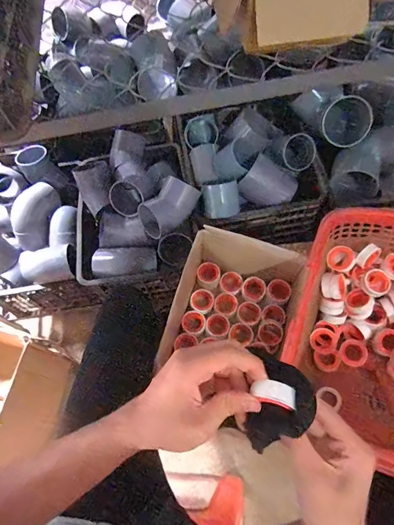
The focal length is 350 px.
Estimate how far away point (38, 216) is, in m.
0.993
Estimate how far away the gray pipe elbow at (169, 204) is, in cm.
90.1
